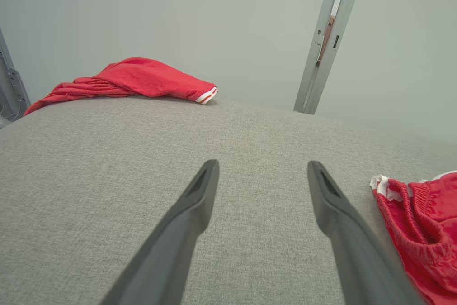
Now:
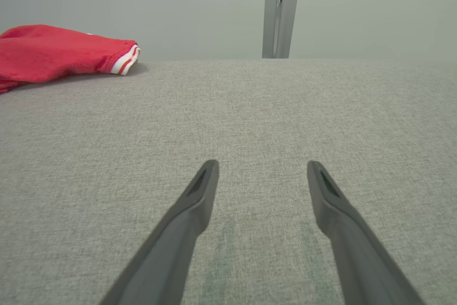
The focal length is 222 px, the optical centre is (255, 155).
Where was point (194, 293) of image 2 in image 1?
[242, 222]
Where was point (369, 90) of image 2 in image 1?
[366, 146]
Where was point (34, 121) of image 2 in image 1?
[149, 119]
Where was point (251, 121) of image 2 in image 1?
[283, 148]
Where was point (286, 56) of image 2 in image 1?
[312, 113]
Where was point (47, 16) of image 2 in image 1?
[143, 49]
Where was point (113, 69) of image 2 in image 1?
[198, 99]
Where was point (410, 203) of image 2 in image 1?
[373, 213]
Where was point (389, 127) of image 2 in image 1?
[373, 171]
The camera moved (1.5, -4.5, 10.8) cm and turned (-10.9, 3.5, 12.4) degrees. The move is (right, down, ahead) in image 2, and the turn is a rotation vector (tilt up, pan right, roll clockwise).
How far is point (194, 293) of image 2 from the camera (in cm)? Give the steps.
Same point in image 1: (242, 222)
Lens distortion: small
With the camera's turn undone = (242, 222) rotated by (10.9, -3.5, -12.4) degrees = (239, 181)
Disparity in y = 181 - 293 = -112 px
Pixels from centre = 181 - 155 = 26 px
Depth = (focal length * move down - pixels from centre * move ahead) / disparity = (222 * (-4.5) - 26 * 10.8) / (-112) = (-999 - 280.8) / (-112) = -1279.8 / (-112) = 11.4 cm
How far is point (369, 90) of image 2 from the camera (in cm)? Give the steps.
Same point in image 1: (366, 146)
Lens distortion: small
With the camera's turn undone = (366, 146) rotated by (10.9, -3.5, -12.4) degrees = (344, 81)
Disparity in x = 344 - 369 = -25 px
Pixels from centre = 344 - 255 = 89 px
Depth = (focal length * move right - pixels from centre * move ahead) / disparity = (222 * 1.5 - 89 * 10.8) / (-25) = (333 - 961.2) / (-25) = -628.2 / (-25) = 25.1 cm
